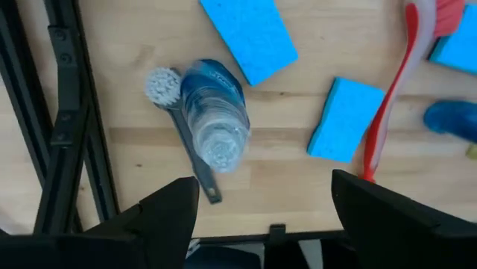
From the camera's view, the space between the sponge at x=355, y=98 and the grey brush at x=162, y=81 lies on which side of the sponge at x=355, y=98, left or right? Left.
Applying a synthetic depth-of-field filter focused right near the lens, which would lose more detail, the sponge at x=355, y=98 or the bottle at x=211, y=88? The sponge.
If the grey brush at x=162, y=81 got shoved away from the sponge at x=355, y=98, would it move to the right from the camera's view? No.
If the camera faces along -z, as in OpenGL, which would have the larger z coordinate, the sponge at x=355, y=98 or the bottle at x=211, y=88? The bottle.
